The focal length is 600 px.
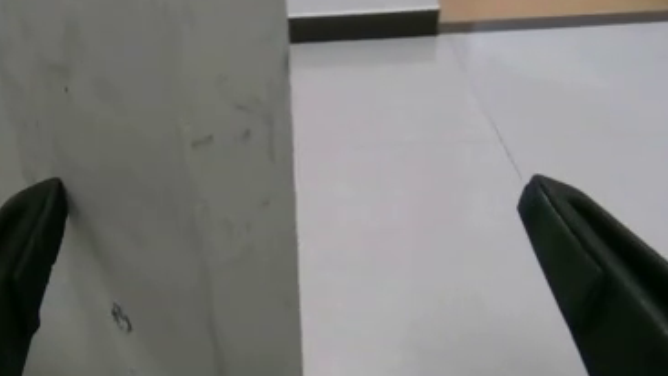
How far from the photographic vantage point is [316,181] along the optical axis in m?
1.233

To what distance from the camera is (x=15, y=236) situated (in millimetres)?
100

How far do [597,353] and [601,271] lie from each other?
1.4 cm

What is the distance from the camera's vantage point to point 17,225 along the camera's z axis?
0.338 ft

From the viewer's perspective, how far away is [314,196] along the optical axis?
120.8cm

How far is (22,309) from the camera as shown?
0.318 ft

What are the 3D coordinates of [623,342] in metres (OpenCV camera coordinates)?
(0.045, 0.025, 0.099)

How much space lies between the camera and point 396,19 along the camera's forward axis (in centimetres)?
173.9

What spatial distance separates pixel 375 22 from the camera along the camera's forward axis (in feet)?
5.691

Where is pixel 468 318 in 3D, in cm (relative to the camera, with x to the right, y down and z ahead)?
(20.5, 20.4, 95.1)

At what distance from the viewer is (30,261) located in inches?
3.90

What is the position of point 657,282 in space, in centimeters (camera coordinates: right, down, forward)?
(5.1, 1.5, 10.1)

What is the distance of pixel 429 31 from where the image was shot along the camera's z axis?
1.760 m
